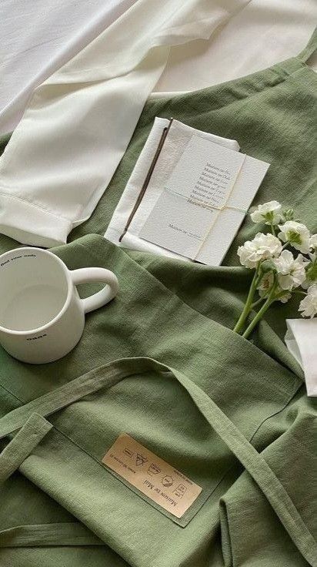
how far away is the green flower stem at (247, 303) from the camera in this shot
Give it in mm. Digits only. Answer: 1110
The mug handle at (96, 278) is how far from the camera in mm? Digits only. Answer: 1068
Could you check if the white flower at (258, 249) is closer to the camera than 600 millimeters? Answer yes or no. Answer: No.
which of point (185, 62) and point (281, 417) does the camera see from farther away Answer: point (185, 62)
